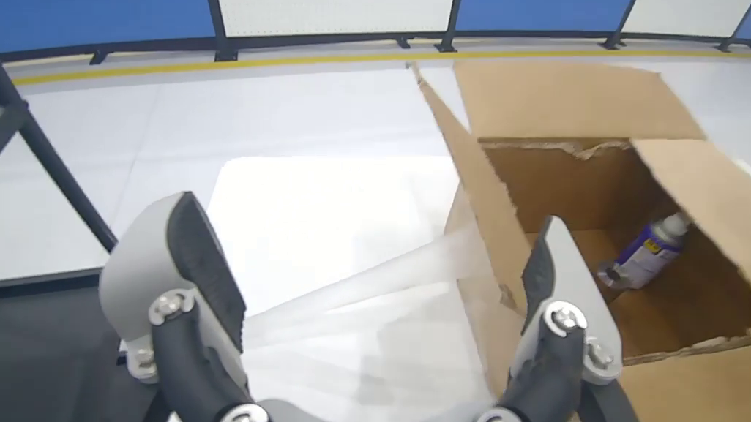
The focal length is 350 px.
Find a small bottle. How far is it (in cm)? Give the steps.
Pixel: (646, 250)
Edge pixels: (635, 239), (663, 269)
Span in the image = √((663 − 635)² + (269 − 239)²) = 41 px
Actual span ≈ 4.5 cm
Distance = focal length × actual span / span in the image = 350 × 4.5 / 41 = 38.4 cm
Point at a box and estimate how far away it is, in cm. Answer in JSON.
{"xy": [569, 99], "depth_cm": 39.8}
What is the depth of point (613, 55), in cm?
230.5
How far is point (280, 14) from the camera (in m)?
2.13
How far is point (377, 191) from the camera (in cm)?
52.8
